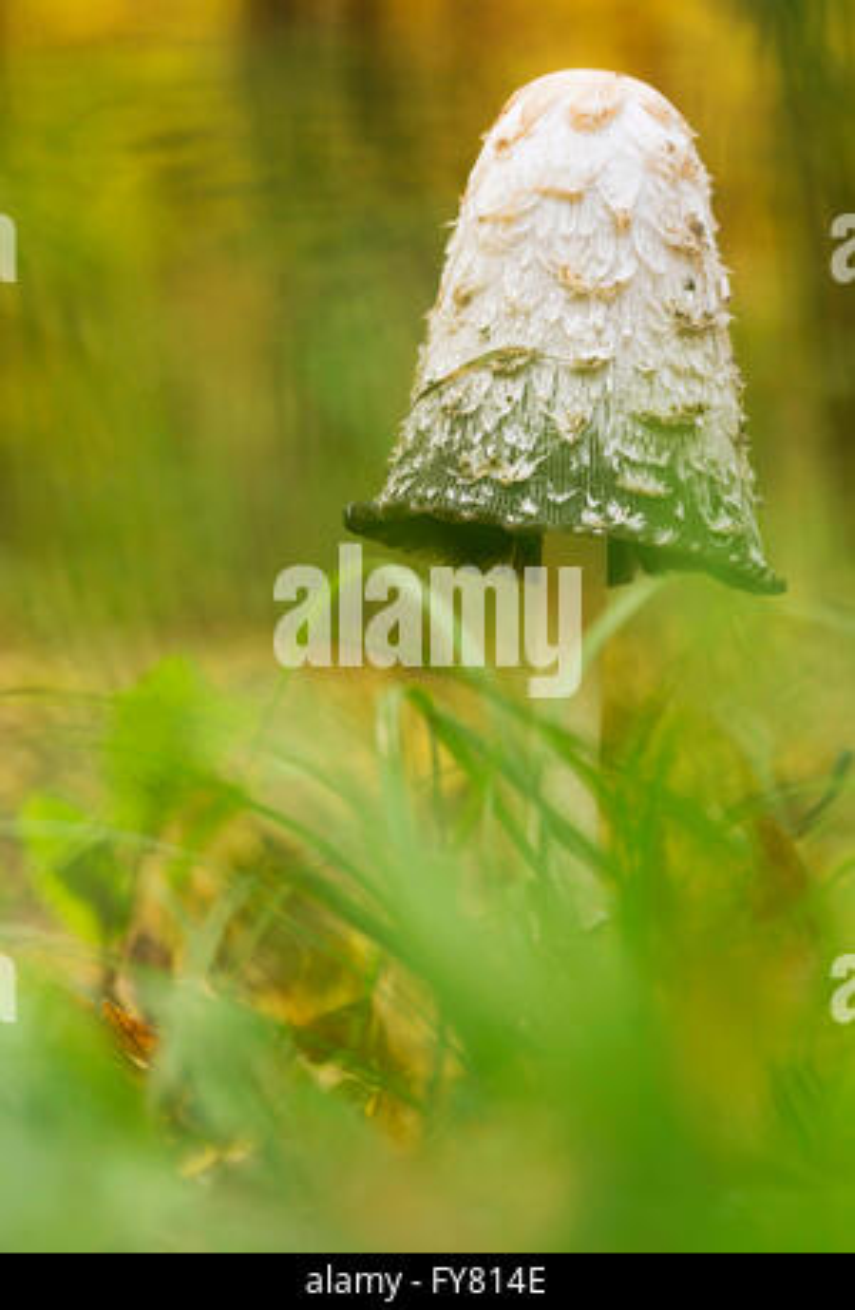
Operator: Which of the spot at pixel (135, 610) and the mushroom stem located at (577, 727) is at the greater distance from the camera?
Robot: the spot at pixel (135, 610)
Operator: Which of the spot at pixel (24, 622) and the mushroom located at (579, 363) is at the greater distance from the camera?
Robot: the spot at pixel (24, 622)
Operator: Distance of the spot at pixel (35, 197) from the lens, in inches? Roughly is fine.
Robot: 21 in
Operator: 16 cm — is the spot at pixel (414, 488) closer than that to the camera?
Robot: nope
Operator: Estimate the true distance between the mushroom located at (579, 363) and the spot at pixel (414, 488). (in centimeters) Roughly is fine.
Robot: 4 cm
